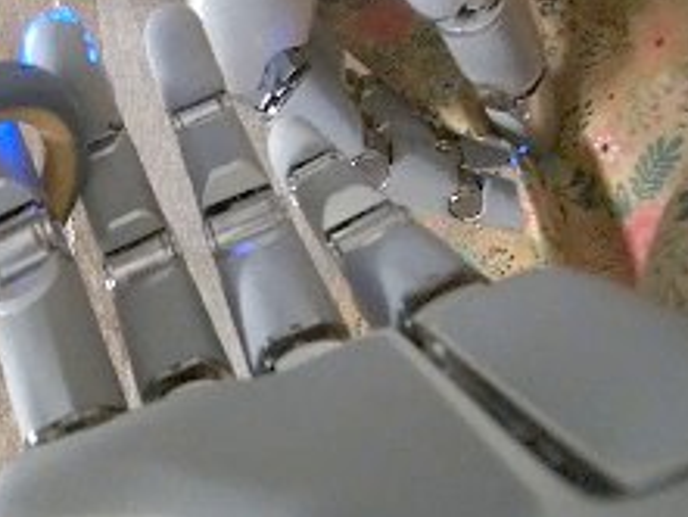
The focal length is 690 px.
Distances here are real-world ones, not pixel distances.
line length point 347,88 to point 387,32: 3.2 centimetres
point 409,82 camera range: 26.6 centimetres
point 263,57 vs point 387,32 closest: point 263,57
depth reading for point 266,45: 22.6 centimetres
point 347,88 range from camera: 25.1 centimetres
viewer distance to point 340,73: 24.9 centimetres
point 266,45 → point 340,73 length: 3.3 centimetres
